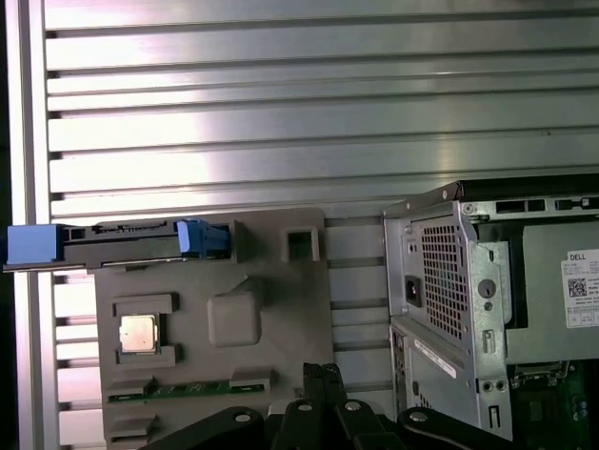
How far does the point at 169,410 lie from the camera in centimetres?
34.5

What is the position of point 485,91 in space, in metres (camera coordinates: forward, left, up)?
(0.375, -0.186, 0.134)

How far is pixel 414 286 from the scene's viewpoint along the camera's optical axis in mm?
314

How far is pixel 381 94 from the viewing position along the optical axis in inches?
14.67

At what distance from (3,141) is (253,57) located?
0.264 meters

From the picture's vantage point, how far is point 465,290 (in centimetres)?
19.8

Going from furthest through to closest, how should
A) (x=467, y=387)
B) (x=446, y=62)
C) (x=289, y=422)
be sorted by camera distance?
(x=446, y=62), (x=467, y=387), (x=289, y=422)

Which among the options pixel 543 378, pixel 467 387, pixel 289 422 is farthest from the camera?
pixel 543 378

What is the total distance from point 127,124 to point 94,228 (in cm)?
19.5

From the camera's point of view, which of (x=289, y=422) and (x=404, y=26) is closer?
(x=289, y=422)

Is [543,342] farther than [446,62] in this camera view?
No

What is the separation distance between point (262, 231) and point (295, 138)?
9.6cm

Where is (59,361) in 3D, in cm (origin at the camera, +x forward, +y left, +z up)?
(35.5, 22.9, -13.1)

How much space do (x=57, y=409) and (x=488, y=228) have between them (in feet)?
1.320

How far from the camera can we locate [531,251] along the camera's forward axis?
20.7 cm

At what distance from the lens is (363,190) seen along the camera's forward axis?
1.206 ft

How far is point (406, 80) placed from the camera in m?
0.374

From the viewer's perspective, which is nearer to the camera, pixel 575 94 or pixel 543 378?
pixel 543 378

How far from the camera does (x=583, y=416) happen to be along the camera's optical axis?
1.120ft

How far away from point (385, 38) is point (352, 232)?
0.195 metres

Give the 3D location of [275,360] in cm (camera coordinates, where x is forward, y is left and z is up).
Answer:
(35.1, 2.2, -12.7)

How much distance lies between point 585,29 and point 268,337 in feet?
1.448

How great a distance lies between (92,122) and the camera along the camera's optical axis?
0.365m
